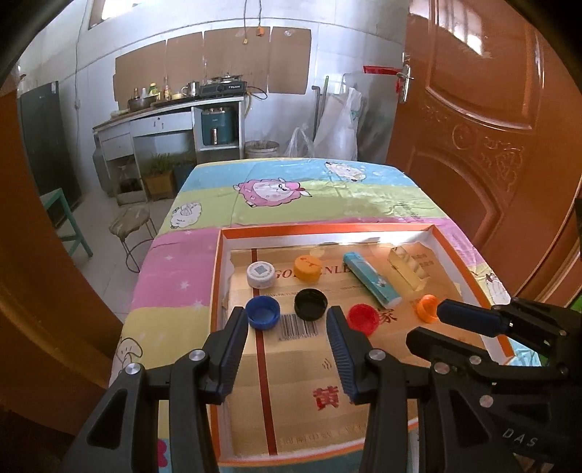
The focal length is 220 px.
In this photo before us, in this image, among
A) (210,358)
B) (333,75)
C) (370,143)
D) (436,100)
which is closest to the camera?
(210,358)

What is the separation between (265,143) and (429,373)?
1943 millimetres

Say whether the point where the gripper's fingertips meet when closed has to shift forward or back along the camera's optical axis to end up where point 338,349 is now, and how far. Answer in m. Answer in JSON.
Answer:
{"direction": "back", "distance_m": 0.038}

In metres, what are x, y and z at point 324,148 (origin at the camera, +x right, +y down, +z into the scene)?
(0.229, -0.689, 1.325)

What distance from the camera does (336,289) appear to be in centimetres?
22.7

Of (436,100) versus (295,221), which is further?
(436,100)

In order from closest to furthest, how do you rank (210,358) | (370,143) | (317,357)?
(210,358), (317,357), (370,143)

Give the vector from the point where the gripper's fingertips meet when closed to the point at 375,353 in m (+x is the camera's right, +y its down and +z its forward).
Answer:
(0.034, 0.004, -0.054)

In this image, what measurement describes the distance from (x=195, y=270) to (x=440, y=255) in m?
0.33

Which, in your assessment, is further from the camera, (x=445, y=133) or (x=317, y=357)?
(x=445, y=133)

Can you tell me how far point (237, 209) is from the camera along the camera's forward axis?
1.101 feet

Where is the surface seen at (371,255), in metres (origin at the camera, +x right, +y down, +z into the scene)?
(0.104, 0.001, 0.269)

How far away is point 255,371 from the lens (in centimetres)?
15.9

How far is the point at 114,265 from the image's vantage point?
105.2cm

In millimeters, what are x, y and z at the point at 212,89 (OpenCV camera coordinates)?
(-482, -1042, 1071)

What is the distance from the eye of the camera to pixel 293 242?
0.27 meters

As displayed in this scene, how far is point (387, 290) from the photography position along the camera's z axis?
210 millimetres

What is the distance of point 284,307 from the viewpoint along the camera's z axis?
0.671 feet

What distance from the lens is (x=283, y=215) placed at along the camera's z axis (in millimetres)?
328

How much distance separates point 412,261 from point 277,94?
1.88 meters

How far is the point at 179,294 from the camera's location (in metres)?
0.21

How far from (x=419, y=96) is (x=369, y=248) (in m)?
0.81

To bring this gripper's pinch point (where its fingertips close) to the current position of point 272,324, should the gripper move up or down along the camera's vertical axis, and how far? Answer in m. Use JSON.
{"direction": "down", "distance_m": 0.025}

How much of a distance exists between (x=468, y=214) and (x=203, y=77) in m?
2.02

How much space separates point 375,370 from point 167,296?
21.2cm

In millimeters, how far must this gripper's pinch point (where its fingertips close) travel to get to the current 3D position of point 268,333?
65

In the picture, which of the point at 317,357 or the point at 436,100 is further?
the point at 436,100
